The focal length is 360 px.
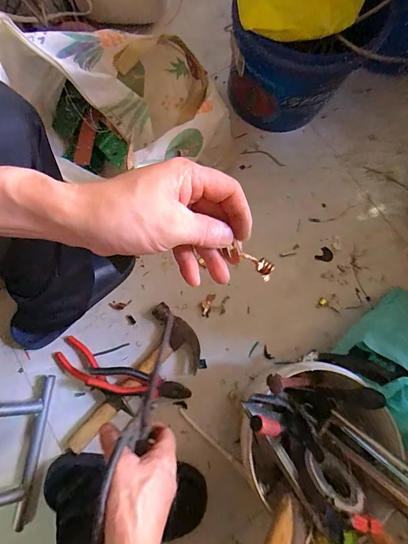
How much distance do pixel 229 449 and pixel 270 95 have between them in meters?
0.671

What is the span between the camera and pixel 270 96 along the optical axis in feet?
2.221

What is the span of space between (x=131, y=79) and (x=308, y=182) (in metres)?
0.436

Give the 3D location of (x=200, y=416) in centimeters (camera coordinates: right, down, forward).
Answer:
(-0.9, 27.3, 73.2)

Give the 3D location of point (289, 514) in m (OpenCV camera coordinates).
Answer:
(0.107, 0.310, 0.522)

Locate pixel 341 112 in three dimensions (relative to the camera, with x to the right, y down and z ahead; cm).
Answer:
(31.5, -37.0, 81.3)

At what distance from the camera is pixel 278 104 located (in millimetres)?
682

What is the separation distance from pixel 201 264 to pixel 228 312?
4.40 inches

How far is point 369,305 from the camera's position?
78.2 cm

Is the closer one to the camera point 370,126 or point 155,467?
point 155,467

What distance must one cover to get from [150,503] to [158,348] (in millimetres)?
374

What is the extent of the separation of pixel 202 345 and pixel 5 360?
39.0 centimetres

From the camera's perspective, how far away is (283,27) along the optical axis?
1.667ft

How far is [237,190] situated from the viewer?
0.875 feet

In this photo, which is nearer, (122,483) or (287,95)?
(122,483)

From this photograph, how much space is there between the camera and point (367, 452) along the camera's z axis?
0.581 m

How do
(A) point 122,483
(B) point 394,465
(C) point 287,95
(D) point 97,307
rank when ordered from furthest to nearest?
(D) point 97,307, (C) point 287,95, (B) point 394,465, (A) point 122,483

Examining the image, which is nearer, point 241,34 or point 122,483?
point 122,483

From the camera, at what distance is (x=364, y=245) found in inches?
31.07

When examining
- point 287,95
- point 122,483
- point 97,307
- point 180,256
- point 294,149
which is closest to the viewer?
point 180,256

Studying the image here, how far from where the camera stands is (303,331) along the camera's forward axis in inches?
30.25

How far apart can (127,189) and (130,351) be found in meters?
0.533

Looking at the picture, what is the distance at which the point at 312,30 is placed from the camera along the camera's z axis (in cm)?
51.8
